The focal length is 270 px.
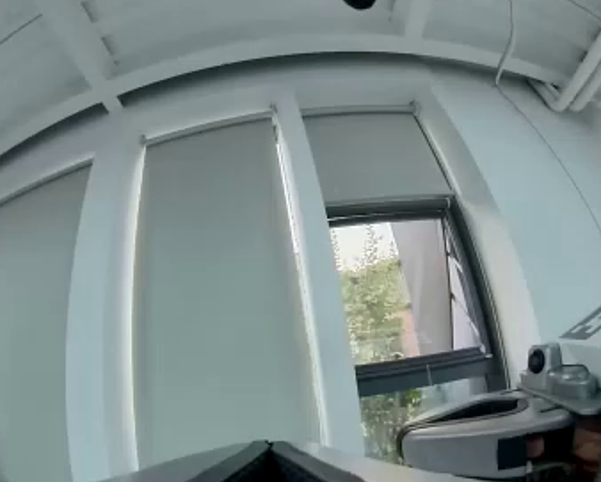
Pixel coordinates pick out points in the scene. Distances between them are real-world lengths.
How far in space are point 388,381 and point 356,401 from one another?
33.4 cm

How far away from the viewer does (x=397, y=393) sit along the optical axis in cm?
113.7

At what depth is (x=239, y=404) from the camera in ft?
2.85

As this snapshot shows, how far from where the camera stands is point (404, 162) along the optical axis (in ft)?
4.90

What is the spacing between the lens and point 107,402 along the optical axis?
71.8cm

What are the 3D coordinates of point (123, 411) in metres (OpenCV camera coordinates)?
(-0.713, 0.656, 0.780)

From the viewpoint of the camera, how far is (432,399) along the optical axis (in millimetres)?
1142

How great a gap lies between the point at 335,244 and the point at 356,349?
56.1cm

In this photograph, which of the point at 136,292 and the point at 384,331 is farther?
the point at 384,331

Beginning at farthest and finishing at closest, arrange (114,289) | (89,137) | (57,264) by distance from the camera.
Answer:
(89,137) → (57,264) → (114,289)

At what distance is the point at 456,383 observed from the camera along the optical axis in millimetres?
1191

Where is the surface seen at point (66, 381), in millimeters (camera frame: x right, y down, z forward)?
(-932, 508, 722)

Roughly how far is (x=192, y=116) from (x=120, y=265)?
0.98 metres

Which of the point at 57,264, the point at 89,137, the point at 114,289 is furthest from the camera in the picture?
the point at 89,137

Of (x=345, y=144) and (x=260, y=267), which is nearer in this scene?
(x=260, y=267)

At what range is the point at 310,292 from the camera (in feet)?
3.00

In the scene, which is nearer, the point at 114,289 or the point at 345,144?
the point at 114,289

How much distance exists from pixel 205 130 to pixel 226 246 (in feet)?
2.72

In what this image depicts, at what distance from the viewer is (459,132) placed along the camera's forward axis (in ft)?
4.39

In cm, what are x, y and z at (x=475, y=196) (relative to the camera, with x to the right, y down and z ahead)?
(86.3, -25.3, 127.4)

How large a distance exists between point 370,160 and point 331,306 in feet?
3.06

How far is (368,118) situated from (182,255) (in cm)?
134.6

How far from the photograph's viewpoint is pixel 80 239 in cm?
103.8
